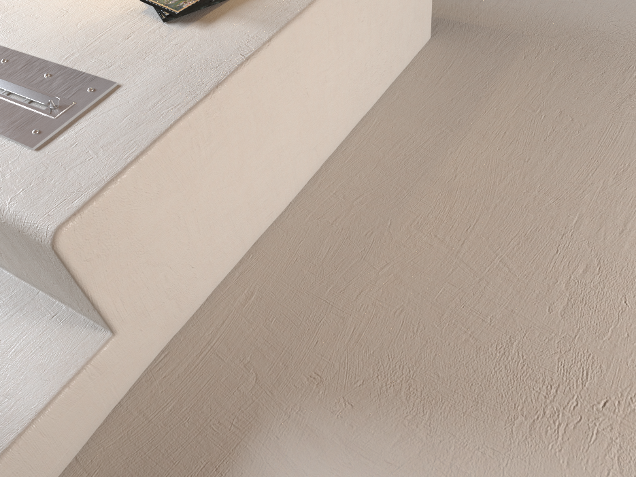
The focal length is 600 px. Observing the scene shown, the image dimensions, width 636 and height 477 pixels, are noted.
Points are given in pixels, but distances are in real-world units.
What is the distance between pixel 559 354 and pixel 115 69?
1447 mm

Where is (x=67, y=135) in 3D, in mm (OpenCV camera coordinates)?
(-640, -264, 1527)

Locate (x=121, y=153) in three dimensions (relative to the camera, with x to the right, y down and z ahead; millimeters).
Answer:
(-473, -205, 1444)

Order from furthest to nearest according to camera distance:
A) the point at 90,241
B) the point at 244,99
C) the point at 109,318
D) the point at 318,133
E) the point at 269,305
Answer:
the point at 318,133 > the point at 269,305 > the point at 244,99 > the point at 109,318 > the point at 90,241

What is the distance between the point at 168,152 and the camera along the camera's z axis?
4.91ft

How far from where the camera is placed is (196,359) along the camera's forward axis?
5.64 feet

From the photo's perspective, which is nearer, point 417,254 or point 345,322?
point 345,322

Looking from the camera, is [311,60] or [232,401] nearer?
[232,401]

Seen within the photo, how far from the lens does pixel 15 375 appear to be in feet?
4.97

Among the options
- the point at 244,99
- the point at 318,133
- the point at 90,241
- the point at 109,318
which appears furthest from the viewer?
the point at 318,133

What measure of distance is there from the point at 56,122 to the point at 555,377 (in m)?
1.44

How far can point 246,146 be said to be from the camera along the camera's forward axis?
177 cm

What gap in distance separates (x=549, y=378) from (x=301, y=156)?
1.03m

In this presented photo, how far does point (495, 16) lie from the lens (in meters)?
2.69

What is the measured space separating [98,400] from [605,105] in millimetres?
1955

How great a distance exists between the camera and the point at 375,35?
2185 millimetres

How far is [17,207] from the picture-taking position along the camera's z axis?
1367mm

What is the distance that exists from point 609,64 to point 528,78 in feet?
1.03

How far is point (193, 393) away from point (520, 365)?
874 mm

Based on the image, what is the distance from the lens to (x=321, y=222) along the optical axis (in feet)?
6.58

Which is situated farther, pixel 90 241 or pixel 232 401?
pixel 232 401

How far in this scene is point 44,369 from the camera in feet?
4.98

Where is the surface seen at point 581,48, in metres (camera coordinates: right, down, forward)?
(1.07, -0.77, 2.44)
